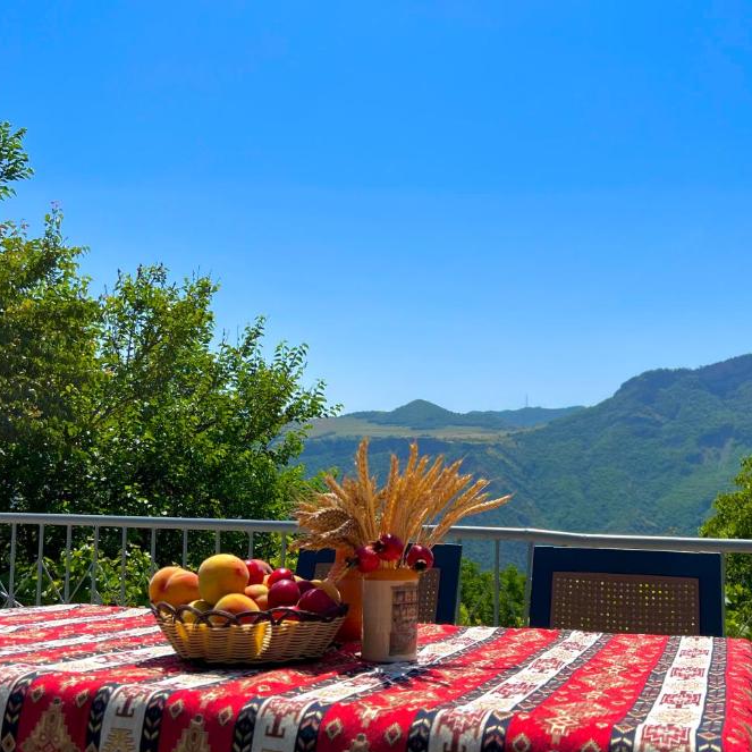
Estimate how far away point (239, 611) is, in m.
1.547
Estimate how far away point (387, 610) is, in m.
1.636
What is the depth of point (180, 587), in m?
1.646
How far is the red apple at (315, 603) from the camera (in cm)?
161.5
